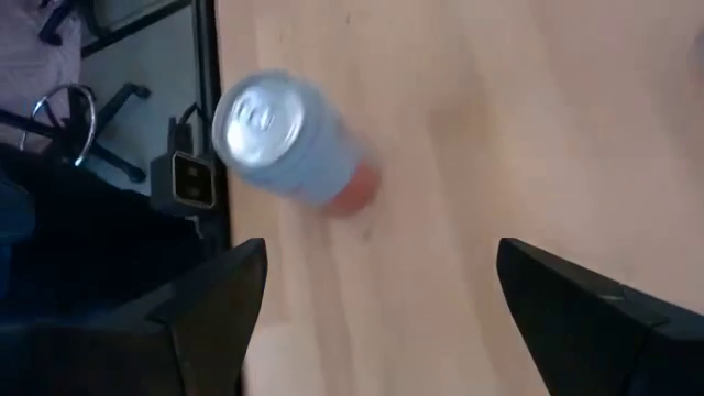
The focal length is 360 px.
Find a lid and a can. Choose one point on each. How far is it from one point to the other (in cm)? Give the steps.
Lid: pixel (257, 122), depth: about 18.1 cm
Can: pixel (284, 142), depth: about 17.5 cm
Offset across the image: about 1.8 cm
Depth offset = 18.1 - 17.5 = 0.6 cm
Distance = sqrt(offset across the image^2 + depth offset^2) = sqrt(1.8^2 + 0.6^2) = 1.9 cm
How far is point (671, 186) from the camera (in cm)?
21.8
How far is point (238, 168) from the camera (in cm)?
18.4
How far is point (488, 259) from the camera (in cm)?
24.4
